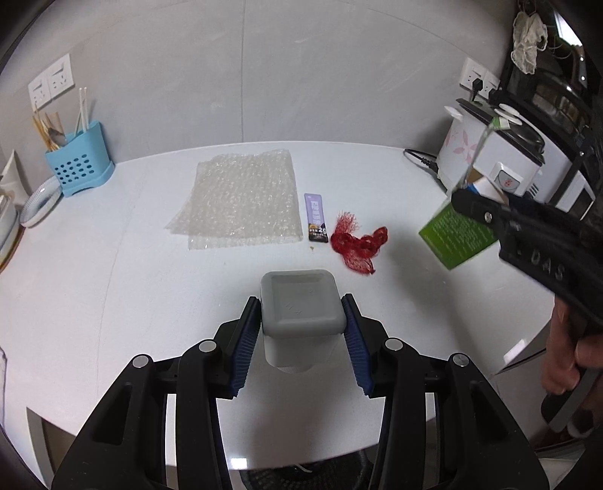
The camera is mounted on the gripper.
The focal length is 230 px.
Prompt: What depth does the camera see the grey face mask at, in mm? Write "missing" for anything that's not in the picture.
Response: missing

Prompt: Guess how far the purple sachet is from the lens. In mm, please. Write "missing" for anything that's not in the picture.
Response: 340 millimetres

Prompt: Camera distance of the point at 159,288, in mm?
Response: 245 millimetres

